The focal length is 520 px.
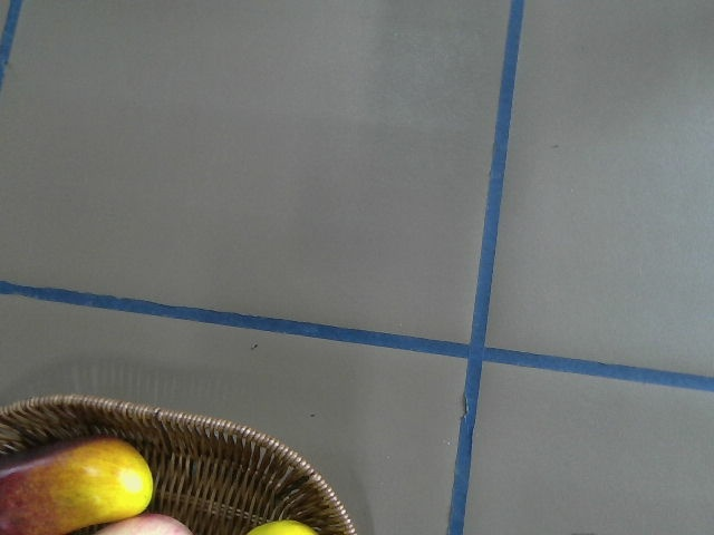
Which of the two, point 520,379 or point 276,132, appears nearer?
point 520,379

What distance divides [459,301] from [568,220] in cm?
9.9

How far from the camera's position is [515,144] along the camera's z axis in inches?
15.05

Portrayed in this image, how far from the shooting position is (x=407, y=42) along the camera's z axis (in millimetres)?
396

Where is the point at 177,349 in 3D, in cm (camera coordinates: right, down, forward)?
(-13.3, 6.2, 37.9)

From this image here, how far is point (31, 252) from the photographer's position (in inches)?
15.50

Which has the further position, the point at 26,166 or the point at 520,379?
the point at 26,166

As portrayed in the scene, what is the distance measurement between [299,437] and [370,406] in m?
0.056

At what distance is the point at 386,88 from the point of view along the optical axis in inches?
15.47

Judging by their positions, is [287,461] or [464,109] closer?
[287,461]

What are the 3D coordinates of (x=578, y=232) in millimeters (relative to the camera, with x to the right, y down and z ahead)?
(159, -24, 373)

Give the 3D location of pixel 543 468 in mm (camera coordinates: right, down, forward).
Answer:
(128, 141, 357)

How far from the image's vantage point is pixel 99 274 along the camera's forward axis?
1.275 feet

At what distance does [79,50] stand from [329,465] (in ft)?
1.231

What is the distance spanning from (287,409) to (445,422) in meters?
0.113

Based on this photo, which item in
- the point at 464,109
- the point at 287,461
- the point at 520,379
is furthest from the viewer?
the point at 464,109

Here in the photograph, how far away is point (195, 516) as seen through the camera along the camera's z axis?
0.359m

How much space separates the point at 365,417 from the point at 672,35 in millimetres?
364

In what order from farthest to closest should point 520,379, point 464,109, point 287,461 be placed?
point 464,109, point 520,379, point 287,461

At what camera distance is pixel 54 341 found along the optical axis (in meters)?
0.384

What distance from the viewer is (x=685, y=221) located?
0.369 metres

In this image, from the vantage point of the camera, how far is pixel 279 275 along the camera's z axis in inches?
15.02

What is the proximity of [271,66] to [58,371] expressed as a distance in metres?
0.281
